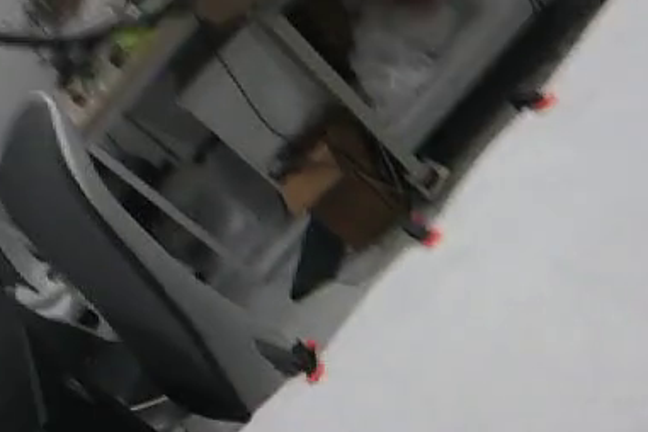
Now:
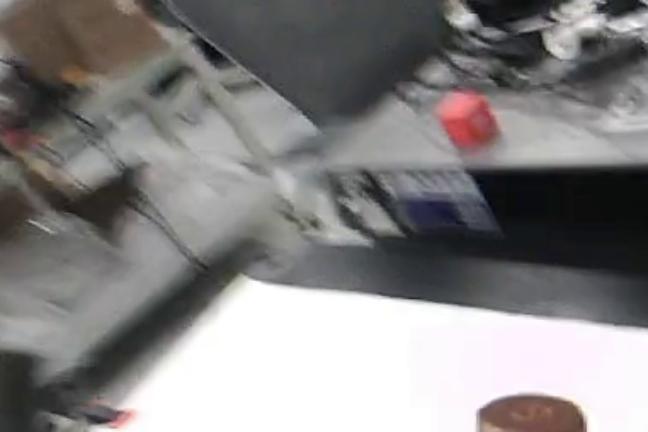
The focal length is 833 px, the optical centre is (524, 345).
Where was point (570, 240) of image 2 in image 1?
out of view
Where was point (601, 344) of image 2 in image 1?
out of view
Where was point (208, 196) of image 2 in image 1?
out of view
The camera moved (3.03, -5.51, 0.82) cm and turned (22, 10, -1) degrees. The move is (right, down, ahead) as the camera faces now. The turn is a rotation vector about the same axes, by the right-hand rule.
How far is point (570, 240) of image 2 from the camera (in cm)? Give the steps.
In image 1: out of view, so can't triangulate
Depth ≈ 84.4 cm
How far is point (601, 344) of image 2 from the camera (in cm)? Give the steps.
In image 1: out of view, so can't triangulate
Depth ≈ 68.6 cm
